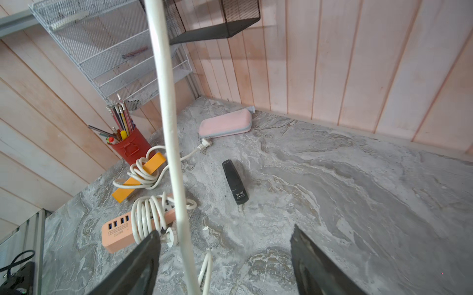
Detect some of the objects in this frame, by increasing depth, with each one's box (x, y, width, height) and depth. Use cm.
orange power strip: [101, 208, 75, 45]; 32.1 cm
black handheld device: [222, 160, 27, 45]; 34.3 cm
orange power strip: [112, 152, 54, 51]; 43.7 cm
pink zippered case: [199, 109, 53, 29]; 50.5 cm
red pencil cup: [111, 128, 44, 37]; 51.5 cm
white wire mesh rack: [30, 0, 162, 111]; 56.0 cm

